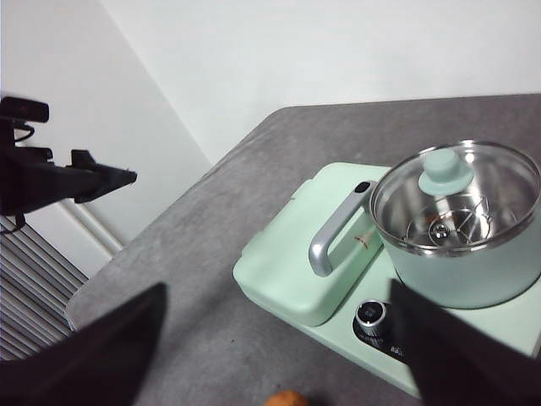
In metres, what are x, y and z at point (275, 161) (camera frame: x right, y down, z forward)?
(-0.003, -0.096, 0.901)

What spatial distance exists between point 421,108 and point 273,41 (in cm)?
42.4

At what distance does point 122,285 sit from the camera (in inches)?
31.33

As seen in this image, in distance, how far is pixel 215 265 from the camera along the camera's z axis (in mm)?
705

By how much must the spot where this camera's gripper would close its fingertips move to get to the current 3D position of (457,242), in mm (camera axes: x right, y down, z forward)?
(160, 6, 218)

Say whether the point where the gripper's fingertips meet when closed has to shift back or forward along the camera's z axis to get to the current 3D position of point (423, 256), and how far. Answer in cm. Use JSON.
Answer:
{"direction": "forward", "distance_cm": 22.3}

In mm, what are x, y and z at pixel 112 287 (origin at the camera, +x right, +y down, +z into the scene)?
(-349, 180, 809)

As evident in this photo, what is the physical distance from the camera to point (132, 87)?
149.9 centimetres

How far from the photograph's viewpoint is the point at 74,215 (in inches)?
56.28

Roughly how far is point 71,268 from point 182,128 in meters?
0.71

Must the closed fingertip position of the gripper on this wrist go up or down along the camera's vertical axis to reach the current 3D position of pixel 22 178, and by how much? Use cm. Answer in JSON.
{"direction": "up", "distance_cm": 5.0}

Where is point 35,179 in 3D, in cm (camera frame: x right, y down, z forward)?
(-21.3, -1.9, 33.8)

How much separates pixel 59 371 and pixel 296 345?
0.46m

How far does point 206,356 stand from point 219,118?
104.6 cm

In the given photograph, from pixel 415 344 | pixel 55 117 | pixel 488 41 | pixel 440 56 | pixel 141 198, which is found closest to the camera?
pixel 415 344

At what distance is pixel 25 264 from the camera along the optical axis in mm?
1339

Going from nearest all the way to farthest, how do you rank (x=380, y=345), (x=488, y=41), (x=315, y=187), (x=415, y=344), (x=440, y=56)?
(x=415, y=344)
(x=380, y=345)
(x=315, y=187)
(x=488, y=41)
(x=440, y=56)

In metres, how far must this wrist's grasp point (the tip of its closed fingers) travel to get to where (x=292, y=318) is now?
0.35

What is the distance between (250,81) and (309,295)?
2.861 ft

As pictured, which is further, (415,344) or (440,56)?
(440,56)

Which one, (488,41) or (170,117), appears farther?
(170,117)

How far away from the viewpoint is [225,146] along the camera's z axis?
5.172 ft

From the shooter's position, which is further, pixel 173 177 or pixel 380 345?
pixel 173 177

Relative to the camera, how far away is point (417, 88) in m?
0.80

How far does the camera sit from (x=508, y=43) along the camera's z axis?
632 mm

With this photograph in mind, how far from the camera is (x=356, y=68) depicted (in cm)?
86.9

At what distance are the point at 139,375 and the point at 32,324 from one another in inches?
62.35
